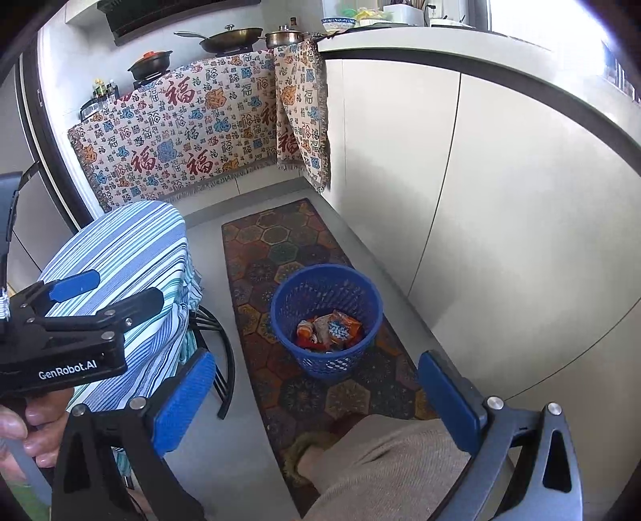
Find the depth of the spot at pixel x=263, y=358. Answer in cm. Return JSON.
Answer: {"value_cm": 74.4}
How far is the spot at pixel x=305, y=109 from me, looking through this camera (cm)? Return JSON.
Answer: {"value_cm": 76.5}
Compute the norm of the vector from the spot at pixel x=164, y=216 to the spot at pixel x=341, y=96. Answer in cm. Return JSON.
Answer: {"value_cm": 61.0}
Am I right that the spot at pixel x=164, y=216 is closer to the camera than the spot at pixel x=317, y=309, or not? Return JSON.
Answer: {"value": true}
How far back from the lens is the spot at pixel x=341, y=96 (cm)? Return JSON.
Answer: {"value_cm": 60.8}
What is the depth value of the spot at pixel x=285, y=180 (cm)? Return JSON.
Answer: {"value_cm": 123.1}
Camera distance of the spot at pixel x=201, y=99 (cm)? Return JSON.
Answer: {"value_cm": 73.7}
